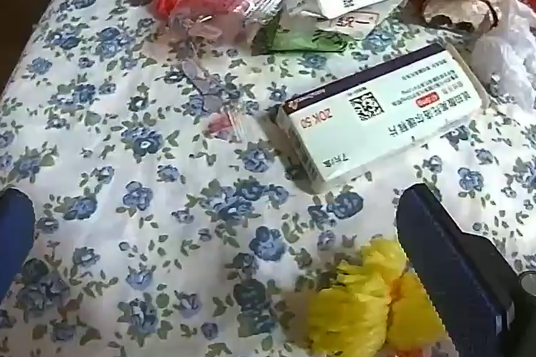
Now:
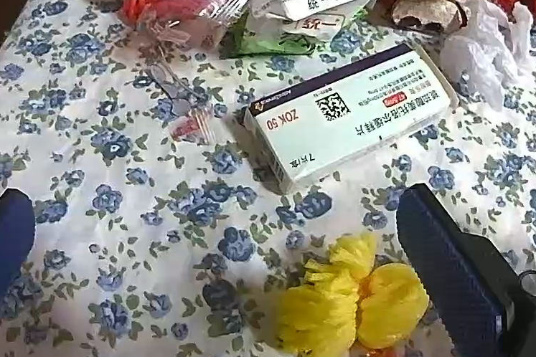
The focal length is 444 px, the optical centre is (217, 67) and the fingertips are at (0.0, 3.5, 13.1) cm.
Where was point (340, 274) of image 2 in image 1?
[372, 276]
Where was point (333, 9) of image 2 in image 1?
[367, 7]
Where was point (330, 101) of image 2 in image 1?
[364, 100]
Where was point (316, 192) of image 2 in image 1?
[348, 192]
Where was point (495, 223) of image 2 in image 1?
[522, 226]
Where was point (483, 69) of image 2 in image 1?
[514, 70]
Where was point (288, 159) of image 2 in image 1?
[321, 158]
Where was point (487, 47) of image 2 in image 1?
[518, 48]
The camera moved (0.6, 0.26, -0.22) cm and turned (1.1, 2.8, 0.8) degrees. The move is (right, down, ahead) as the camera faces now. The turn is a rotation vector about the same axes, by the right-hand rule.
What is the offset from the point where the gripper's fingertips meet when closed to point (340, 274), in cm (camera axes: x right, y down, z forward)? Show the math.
Same point in image 1: (372, 276)
Lens distortion: too large to triangulate
Depth by eye: about 14.3 cm
Right of the camera: about 4.5 cm
Down from the camera: about 7.5 cm
From the fingertips = (right, down, depth) - fingertips = (4.5, 7.5, 14.3) - (0.0, 3.5, 13.1) = (4.5, 4.0, 1.2) cm
If I closed now, would that point be between the fingertips? no
